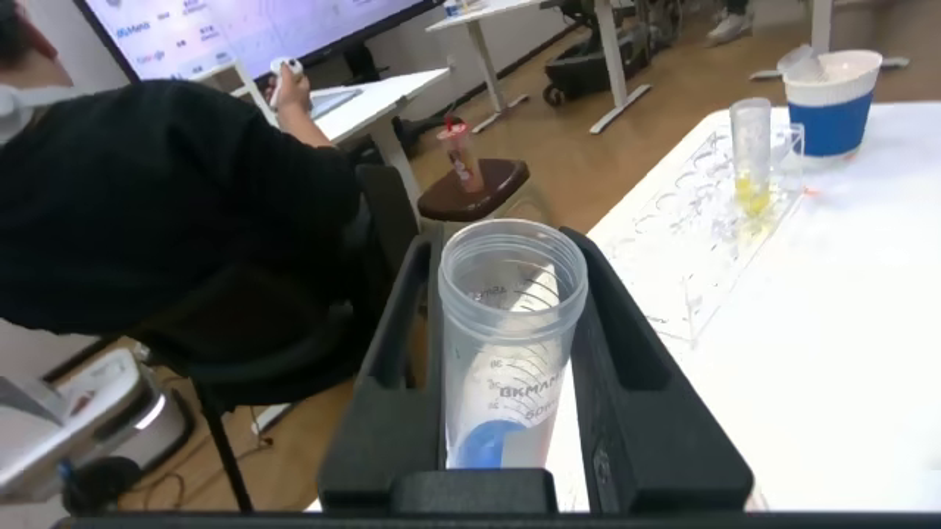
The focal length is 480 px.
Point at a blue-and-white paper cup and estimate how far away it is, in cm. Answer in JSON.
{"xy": [828, 103], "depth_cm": 45.7}
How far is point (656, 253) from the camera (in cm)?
47.3
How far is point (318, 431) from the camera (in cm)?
147.9
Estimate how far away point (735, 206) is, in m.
0.456
